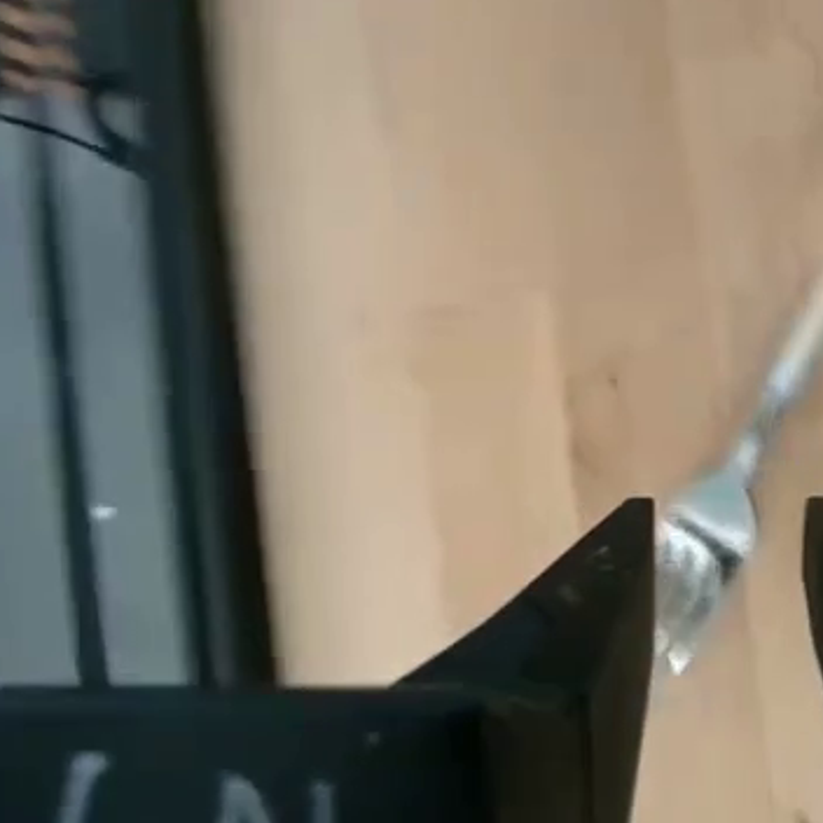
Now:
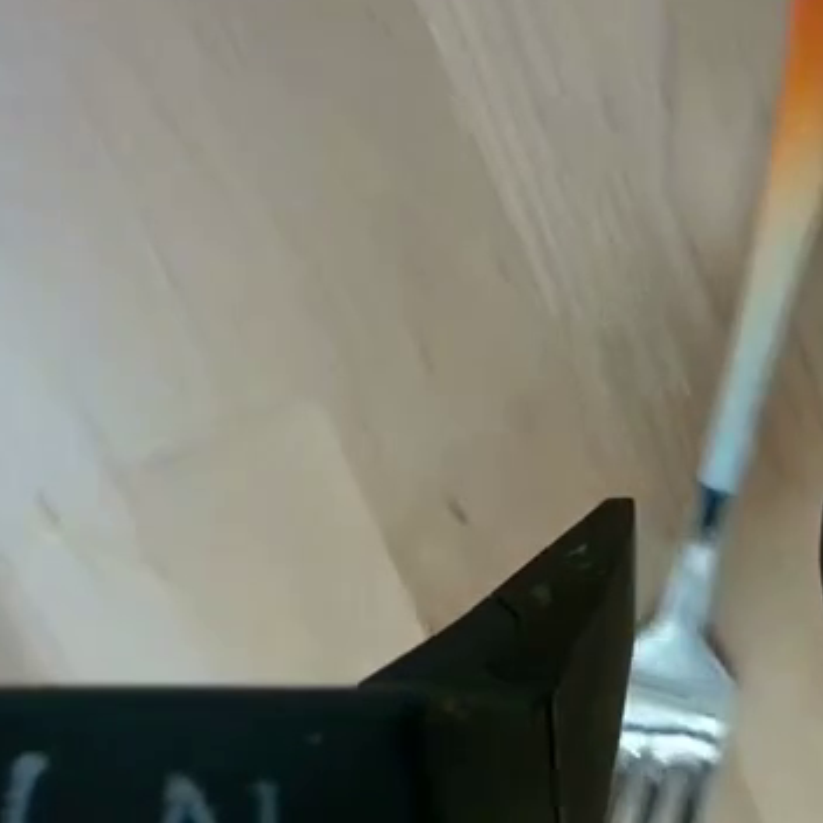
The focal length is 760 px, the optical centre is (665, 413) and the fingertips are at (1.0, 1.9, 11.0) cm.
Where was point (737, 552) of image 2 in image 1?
[779, 446]
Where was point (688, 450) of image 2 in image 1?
[765, 372]
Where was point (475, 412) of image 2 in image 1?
[643, 321]
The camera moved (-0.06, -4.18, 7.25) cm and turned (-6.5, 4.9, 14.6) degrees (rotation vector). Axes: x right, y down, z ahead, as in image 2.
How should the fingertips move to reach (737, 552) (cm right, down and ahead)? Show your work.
Match in image 1: (779, 446)
Lens distortion: small
With the camera's turn undone = (779, 446) rotated by (6.5, -4.9, -14.6) degrees = (708, 339)
Disparity in y = 339 - 552 = -213 px
Pixels from centre = 339 - 413 = -74 px
Depth = (focal length * move down - pixels from centre * move ahead) / disparity = (760 * (-4.18) - (-74) * 7.25) / (-213) = (-3176.8 - (-536.5)) / (-213) = -2640.3 / (-213) = 12.4 cm
Right of the camera = (x - centre x) * depth / focal length = (737 - 665) * 12.4 / 760 = 1.2 cm
Down from the camera = (y - centre y) * depth / focal length = (552 - 413) * 12.4 / 760 = 2.3 cm
From the fingertips = (right, down, depth) - fingertips = (1.2, 2.3, 12.4) - (1.0, 1.9, 11.0) = (0.2, 0.4, 1.4) cm
Would closing now pinch that exact spot? maybe
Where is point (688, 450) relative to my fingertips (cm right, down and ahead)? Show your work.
Match in image 1: (765, 372)
Lens distortion: small
With the camera's turn undone = (765, 372) rotated by (6.5, -4.9, -14.6) degrees = (676, 270)
Disparity in y = 270 - 450 = -180 px
Pixels from centre = 270 - 413 = -143 px
Depth = (focal length * move down - pixels from centre * move ahead) / disparity = (760 * (-4.18) - (-143) * 7.25) / (-180) = (-3176.8 - (-1036.75)) / (-180) = -2140.05 / (-180) = 11.9 cm
Right of the camera = (x - centre x) * depth / focal length = (688 - 665) * 11.9 / 760 = 0.4 cm
Down from the camera = (y - centre y) * depth / focal length = (450 - 413) * 11.9 / 760 = 0.6 cm
From the fingertips = (right, down, depth) - fingertips = (0.4, 0.6, 11.9) - (1.0, 1.9, 11.0) = (-0.6, -1.3, 0.9) cm
Would closing now pinch that exact spot? maybe
